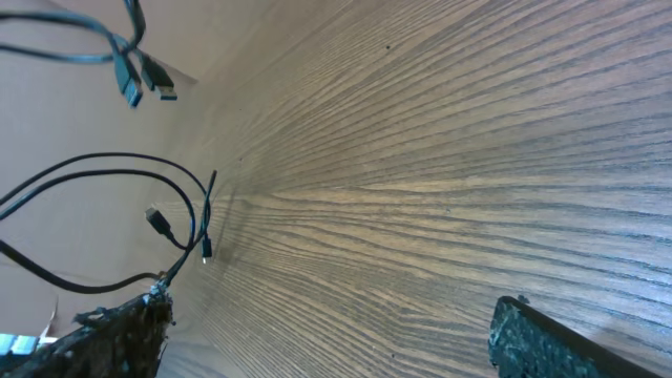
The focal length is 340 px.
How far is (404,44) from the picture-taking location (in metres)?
0.263

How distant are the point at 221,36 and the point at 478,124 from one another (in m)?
0.739

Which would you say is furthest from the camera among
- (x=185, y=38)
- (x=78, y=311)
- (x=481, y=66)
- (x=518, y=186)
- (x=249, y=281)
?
(x=78, y=311)

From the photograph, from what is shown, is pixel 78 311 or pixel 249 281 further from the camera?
pixel 78 311

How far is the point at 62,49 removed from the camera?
869 millimetres

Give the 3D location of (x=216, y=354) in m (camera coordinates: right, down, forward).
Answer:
(-0.115, 0.165, 0.335)

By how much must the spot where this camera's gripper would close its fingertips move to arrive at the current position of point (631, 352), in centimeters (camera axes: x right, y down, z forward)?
(9.7, 1.9, 1.6)

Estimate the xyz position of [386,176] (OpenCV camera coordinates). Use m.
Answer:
(0.036, -0.007, 0.229)

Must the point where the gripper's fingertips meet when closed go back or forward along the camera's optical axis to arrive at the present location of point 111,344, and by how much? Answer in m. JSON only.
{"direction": "back", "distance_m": 0.025}

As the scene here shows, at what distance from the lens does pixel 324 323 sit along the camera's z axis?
0.228 m

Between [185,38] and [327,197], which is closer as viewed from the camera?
[327,197]

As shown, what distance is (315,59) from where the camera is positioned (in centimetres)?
38.5

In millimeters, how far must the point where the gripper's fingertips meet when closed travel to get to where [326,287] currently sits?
150

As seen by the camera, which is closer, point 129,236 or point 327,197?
point 327,197

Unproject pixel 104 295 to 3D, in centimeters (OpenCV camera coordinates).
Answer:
(-61.5, 29.0, 90.7)

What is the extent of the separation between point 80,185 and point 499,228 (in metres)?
1.044

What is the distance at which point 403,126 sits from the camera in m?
0.232

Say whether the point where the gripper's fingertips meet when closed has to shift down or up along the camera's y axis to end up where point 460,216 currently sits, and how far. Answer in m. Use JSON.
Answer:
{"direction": "up", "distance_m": 0.020}

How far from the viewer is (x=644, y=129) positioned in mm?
127

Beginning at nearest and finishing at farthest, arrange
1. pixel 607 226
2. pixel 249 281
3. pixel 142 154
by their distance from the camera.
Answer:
pixel 607 226, pixel 249 281, pixel 142 154

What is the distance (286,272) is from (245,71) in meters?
0.437

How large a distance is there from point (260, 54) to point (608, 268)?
553 millimetres

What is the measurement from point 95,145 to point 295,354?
944 millimetres

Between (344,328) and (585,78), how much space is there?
18.3 cm

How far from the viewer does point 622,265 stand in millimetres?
119

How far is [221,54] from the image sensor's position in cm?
84.0

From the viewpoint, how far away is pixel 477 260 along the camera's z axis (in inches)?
6.33
